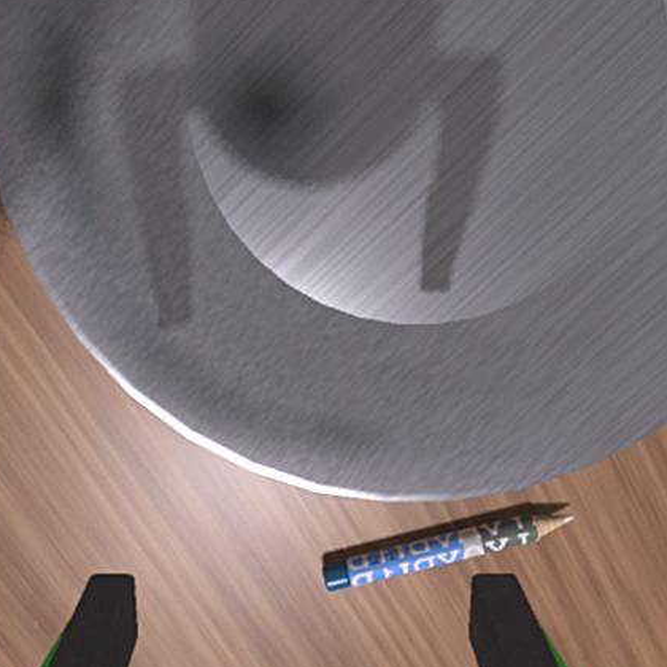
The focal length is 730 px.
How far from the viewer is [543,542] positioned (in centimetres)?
26.6

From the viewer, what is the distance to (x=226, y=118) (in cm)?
21.0

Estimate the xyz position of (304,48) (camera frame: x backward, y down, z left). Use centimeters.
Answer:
(-20.7, -8.2, 0.8)

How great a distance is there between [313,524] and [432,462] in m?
0.052

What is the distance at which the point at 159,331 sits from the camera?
215 millimetres

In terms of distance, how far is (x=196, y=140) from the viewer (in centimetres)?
21.1

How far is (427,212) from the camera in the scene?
8.81 inches

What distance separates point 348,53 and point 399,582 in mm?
180

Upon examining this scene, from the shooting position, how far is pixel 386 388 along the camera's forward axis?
23.3 centimetres

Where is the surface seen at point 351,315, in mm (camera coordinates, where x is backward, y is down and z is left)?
(-231, -6, -6)

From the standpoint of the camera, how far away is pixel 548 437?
23.4cm

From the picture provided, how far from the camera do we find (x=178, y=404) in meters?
0.218

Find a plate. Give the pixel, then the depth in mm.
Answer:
(380, 145), 217 mm

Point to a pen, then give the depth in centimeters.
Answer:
(439,550), 25.4 centimeters
